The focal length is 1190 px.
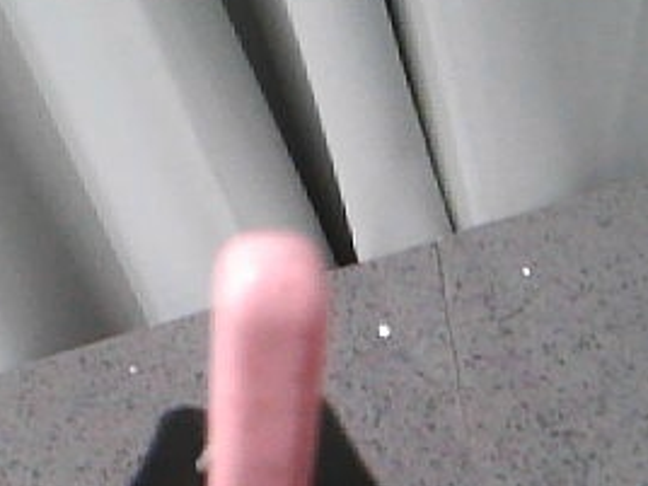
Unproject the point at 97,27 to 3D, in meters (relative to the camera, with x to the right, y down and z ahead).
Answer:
(-0.087, -0.083, 0.449)

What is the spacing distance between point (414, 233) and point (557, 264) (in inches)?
2.71

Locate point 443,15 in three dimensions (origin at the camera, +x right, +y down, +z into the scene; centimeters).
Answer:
(4.5, -8.5, 44.6)

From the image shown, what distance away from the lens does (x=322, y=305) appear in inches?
3.11

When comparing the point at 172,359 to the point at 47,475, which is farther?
the point at 172,359

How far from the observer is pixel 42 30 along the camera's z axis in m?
0.461

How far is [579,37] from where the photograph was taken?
46.8cm

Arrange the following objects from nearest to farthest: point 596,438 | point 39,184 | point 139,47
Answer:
1. point 596,438
2. point 139,47
3. point 39,184

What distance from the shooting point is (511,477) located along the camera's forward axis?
371 millimetres

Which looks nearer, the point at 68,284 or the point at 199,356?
the point at 199,356

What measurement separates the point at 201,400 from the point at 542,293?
0.133 metres

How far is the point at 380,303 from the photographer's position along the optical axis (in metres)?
0.468

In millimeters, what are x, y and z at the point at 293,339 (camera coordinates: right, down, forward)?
(-2, 6, 78)

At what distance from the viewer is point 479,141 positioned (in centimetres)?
47.5

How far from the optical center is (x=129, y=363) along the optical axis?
494 millimetres

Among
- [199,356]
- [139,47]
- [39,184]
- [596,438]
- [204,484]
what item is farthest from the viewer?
[39,184]

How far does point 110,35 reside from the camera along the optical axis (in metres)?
0.449

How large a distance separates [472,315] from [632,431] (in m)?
0.087

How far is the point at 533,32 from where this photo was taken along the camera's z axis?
46.0cm

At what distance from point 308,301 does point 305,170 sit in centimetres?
42.7

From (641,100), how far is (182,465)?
42.3 cm

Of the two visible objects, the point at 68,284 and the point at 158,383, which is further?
the point at 68,284

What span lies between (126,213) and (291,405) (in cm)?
43.5
